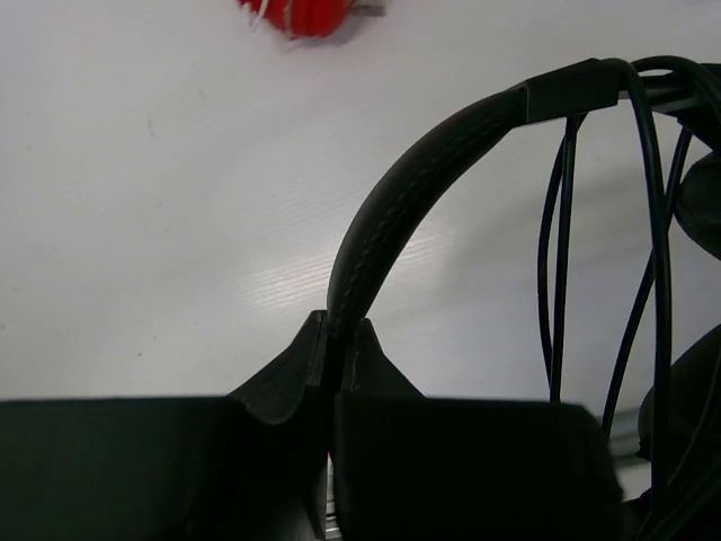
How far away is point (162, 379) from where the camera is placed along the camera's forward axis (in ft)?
1.465

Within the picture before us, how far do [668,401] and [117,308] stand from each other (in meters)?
0.469

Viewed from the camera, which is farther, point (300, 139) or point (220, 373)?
point (220, 373)

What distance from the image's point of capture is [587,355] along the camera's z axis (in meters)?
0.354

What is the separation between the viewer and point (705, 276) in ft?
1.088

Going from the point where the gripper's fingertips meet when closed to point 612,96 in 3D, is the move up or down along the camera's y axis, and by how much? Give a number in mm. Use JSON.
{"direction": "up", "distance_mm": 60}

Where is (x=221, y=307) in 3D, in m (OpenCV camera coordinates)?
(-0.135, 0.032, 0.428)

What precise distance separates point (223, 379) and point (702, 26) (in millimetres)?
493

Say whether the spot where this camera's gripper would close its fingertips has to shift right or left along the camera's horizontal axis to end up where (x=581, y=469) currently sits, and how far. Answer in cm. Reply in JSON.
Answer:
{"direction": "right", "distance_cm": 2.2}

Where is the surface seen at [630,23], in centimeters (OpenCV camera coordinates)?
(20.7, -19.3, 33.6)

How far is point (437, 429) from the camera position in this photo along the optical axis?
0.033m

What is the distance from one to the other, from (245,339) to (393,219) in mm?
347

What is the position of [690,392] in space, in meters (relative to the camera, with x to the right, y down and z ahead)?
(0.124, 0.044, 0.164)

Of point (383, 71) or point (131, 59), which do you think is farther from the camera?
point (131, 59)

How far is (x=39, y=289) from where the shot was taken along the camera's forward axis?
477mm

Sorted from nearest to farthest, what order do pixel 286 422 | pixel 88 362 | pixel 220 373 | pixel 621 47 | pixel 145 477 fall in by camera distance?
pixel 145 477 < pixel 286 422 < pixel 621 47 < pixel 220 373 < pixel 88 362

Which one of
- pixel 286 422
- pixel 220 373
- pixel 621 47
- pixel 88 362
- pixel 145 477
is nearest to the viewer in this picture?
pixel 145 477

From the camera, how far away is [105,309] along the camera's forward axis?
1.505ft

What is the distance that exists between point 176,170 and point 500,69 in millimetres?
312

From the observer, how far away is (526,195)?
0.359 meters

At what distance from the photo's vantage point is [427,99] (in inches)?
14.74

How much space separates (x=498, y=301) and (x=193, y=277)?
0.287 m

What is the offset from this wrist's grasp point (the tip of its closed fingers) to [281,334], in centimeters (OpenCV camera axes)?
(-6.8, 3.9, 26.5)

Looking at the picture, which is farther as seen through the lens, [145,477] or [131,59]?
[131,59]

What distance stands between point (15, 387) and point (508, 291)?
0.537m

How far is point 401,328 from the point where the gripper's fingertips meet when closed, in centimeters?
24.4

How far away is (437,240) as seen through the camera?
37.7cm
